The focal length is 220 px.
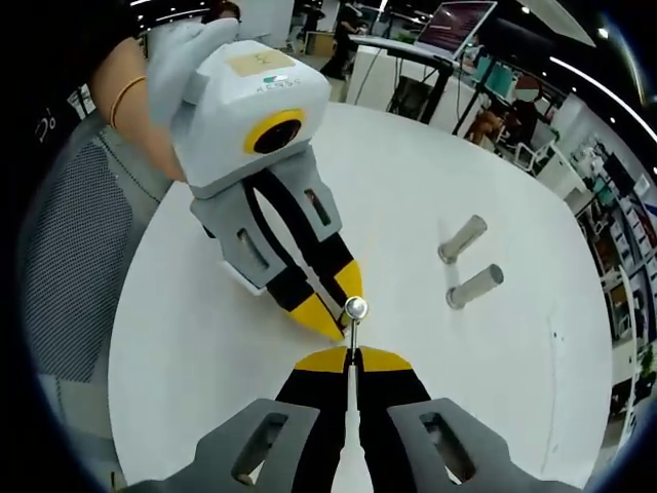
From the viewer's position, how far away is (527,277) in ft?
0.802

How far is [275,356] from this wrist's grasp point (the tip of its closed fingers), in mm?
65

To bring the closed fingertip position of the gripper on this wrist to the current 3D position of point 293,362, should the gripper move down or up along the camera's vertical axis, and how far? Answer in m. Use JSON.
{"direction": "down", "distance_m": 0.025}

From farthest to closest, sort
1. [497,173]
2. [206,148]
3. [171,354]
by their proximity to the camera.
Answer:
1. [497,173]
2. [171,354]
3. [206,148]

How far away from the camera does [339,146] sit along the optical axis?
302mm

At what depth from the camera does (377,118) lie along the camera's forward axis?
1.255 ft

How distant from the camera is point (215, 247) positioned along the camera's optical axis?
0.186 meters

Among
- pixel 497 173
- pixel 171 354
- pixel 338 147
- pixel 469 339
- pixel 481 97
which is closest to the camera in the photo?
pixel 171 354

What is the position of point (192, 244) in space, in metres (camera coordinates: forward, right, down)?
(0.182, -0.152, -0.006)

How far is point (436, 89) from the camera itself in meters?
0.526

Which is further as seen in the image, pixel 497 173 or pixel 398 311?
pixel 497 173

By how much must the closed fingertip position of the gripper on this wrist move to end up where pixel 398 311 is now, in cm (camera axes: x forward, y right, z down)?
(6.3, 4.7, -0.7)

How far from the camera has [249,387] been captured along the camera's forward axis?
0.133m

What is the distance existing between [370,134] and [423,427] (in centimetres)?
39.2

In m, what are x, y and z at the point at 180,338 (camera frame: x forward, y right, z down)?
(0.137, -0.139, 0.075)

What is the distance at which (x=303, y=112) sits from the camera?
0.237ft

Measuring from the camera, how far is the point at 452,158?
0.360 metres

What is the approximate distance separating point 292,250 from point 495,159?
22.21 inches

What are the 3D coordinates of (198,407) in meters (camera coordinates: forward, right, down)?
(0.112, -0.117, 0.127)

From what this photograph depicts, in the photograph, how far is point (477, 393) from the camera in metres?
0.153

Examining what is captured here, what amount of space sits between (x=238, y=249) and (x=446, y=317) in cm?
19.2

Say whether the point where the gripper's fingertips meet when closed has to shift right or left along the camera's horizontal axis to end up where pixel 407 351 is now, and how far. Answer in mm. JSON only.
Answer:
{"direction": "right", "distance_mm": 53}

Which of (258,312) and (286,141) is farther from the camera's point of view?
(258,312)

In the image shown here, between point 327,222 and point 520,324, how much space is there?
0.910ft

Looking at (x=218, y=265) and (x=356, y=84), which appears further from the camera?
(x=356, y=84)

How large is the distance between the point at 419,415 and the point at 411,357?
134 millimetres

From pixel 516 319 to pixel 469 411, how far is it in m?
0.137
